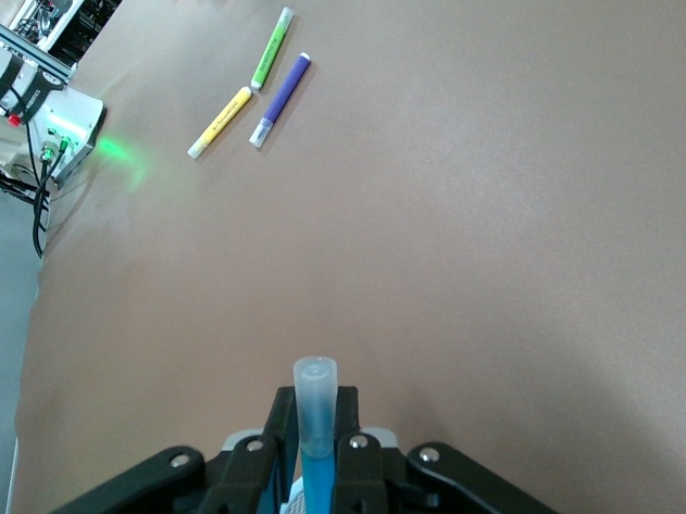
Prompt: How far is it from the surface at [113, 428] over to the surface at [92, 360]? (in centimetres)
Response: In the real scene, the surface at [113, 428] and the surface at [92, 360] are separated by 14 cm, point to point.

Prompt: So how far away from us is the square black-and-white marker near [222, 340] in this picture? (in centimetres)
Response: I can't tell, because I don't see any square black-and-white marker.

